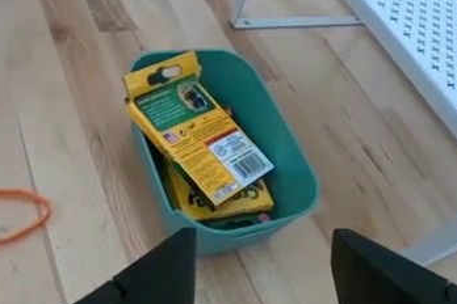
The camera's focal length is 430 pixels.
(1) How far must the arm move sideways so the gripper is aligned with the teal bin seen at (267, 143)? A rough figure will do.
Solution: 1 in right, roughly.
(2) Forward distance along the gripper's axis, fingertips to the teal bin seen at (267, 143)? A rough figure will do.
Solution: 9 in.
